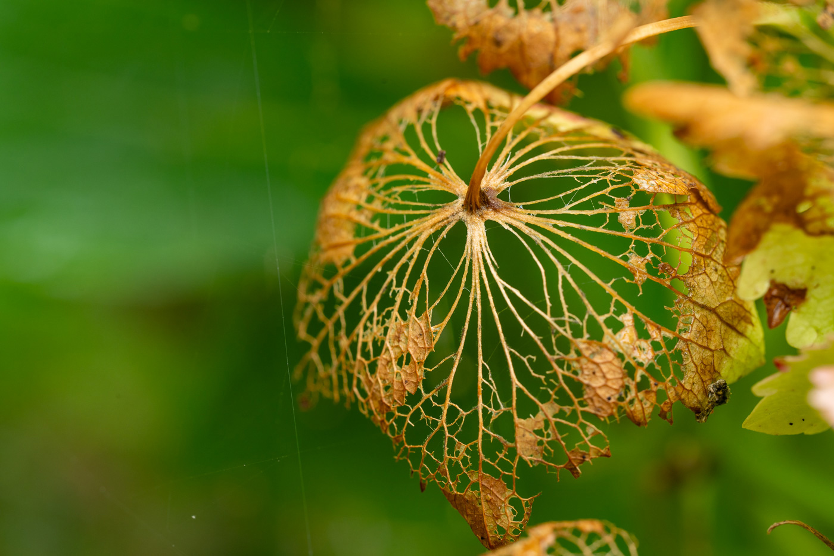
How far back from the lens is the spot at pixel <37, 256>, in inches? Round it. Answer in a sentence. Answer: The z-distance from the camera to the spot at pixel <37, 256> is 2 in.
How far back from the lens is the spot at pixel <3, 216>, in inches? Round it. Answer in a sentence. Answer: The z-distance from the camera to the spot at pixel <3, 216> is 2 in.
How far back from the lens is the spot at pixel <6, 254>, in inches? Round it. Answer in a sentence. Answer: The z-distance from the camera to the spot at pixel <6, 254> is 2 in.
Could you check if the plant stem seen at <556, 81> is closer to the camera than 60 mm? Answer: Yes.
